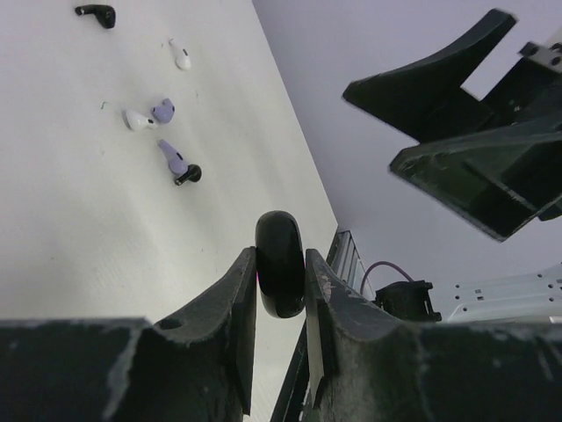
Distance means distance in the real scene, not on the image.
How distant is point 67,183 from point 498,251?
83.9cm

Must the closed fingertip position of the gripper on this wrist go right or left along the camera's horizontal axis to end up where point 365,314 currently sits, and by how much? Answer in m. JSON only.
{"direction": "right", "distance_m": 0.021}

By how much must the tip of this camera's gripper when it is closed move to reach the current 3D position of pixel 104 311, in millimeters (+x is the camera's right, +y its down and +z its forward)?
(-105, 40, 50)

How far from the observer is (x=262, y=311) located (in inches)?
14.36

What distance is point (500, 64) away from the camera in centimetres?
63.6

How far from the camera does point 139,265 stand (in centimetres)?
23.3

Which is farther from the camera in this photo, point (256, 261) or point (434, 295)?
point (434, 295)

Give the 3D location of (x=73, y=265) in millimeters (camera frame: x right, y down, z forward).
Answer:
(-120, 31, 190)

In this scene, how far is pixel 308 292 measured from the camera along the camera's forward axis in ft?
0.410

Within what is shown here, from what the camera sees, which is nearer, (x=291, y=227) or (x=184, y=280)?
(x=291, y=227)

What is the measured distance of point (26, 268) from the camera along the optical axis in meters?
0.168

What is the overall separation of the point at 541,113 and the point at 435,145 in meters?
0.083

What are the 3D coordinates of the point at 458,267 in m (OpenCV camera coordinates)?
(0.409, 0.136, 0.808)

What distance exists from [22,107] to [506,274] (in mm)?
906

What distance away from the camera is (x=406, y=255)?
830mm

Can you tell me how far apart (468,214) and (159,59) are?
0.975ft

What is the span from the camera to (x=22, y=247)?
169 millimetres

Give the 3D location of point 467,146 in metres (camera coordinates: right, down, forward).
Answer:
(0.087, -0.031, 0.163)

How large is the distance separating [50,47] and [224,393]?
0.818ft

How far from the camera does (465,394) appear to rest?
0.031 meters

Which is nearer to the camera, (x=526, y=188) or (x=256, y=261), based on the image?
(x=256, y=261)

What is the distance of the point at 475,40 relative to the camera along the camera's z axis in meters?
0.230

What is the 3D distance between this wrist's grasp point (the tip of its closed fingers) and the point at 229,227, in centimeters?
21.2

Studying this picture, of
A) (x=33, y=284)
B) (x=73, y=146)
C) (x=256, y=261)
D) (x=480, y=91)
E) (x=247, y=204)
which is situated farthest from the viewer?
(x=480, y=91)

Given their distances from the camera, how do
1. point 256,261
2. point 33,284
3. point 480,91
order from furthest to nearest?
1. point 480,91
2. point 33,284
3. point 256,261

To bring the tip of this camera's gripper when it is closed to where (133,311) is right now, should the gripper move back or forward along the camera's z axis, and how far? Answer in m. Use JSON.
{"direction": "forward", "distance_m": 0.068}

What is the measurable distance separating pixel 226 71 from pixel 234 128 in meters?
0.091
